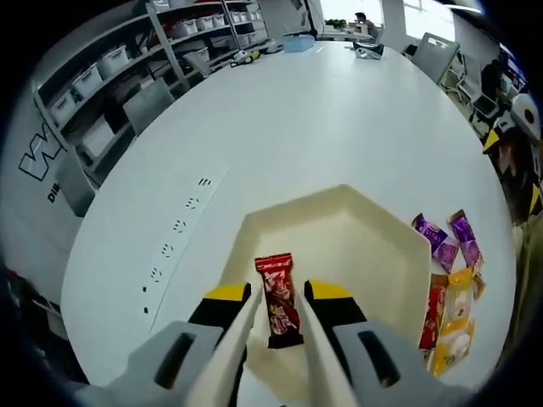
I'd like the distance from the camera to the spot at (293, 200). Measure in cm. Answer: 18.5 centimetres
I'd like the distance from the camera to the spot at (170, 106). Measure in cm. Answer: 66.8 centimetres
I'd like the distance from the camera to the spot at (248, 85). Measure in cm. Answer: 51.8 centimetres
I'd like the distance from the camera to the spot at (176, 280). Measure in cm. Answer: 19.5 centimetres
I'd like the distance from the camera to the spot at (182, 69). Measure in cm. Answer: 162.2 centimetres
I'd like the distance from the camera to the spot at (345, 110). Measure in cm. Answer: 31.2 centimetres
